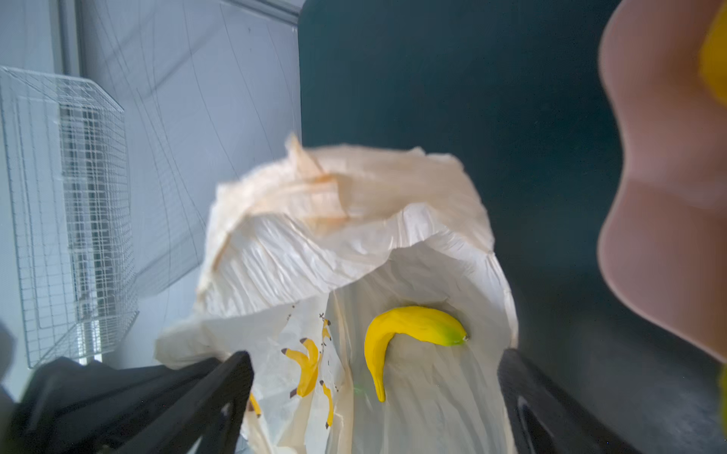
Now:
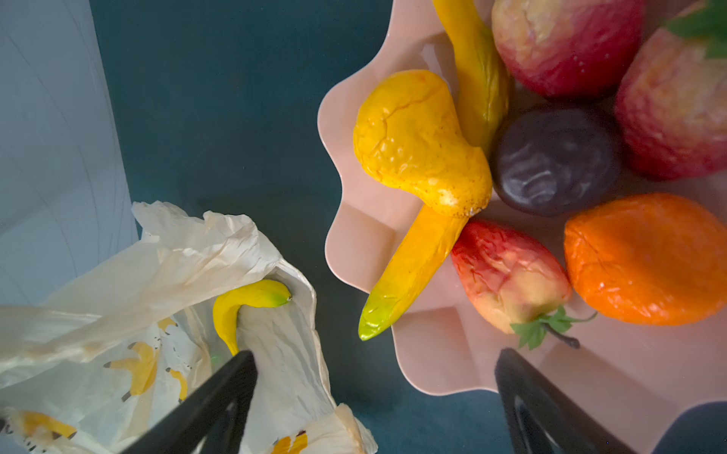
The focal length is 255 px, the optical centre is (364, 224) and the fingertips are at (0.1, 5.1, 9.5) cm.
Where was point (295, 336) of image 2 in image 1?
[464, 395]
